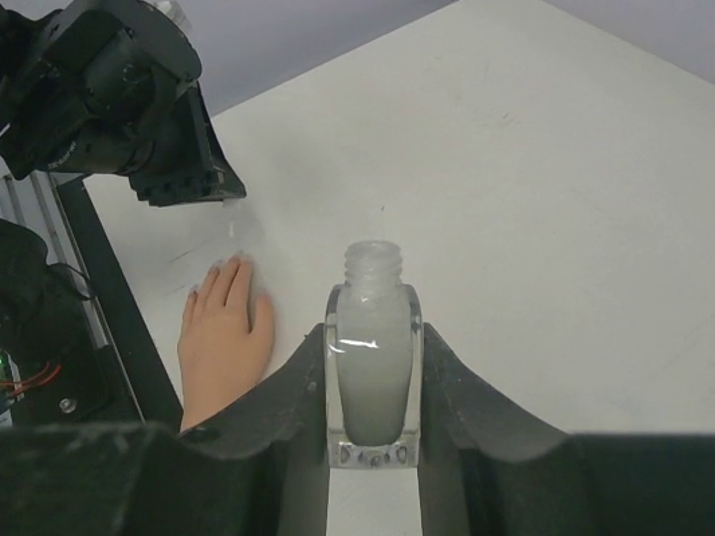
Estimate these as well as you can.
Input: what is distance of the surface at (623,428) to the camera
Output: 40.0 cm
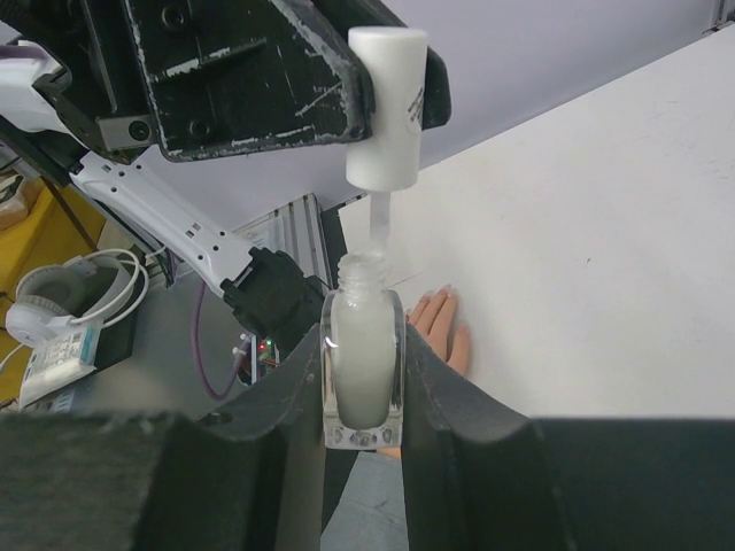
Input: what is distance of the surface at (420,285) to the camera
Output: 57.6 cm
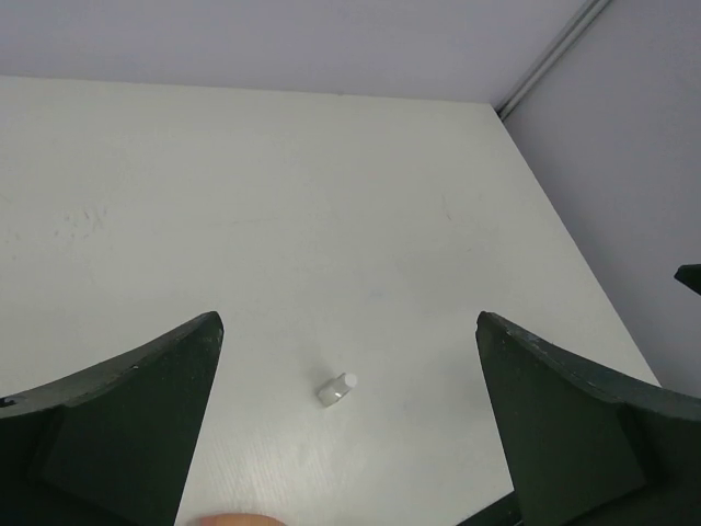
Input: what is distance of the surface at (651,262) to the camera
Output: 79.6 cm
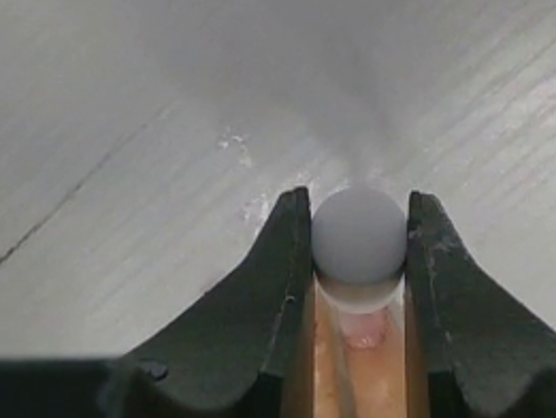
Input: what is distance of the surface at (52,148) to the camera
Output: 17.5 cm
